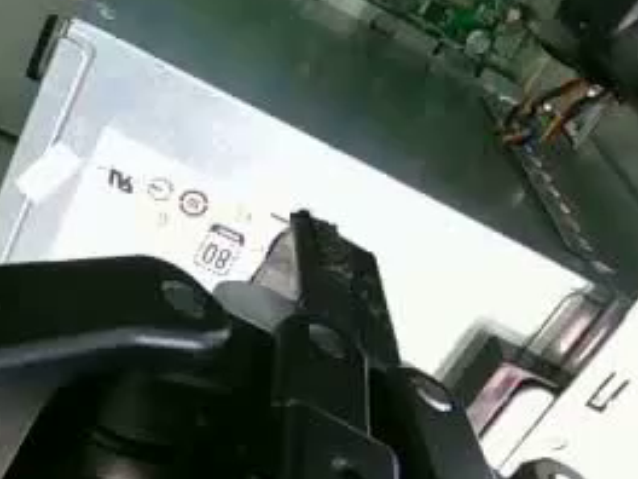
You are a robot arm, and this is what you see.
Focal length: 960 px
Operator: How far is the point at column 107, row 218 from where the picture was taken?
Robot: 220 millimetres
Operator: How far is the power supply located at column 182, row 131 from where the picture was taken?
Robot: 211 millimetres
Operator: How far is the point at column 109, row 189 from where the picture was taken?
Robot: 217 millimetres
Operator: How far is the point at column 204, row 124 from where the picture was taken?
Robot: 211 millimetres
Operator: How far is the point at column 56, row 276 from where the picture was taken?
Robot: 107 millimetres
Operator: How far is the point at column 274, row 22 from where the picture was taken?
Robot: 290 millimetres
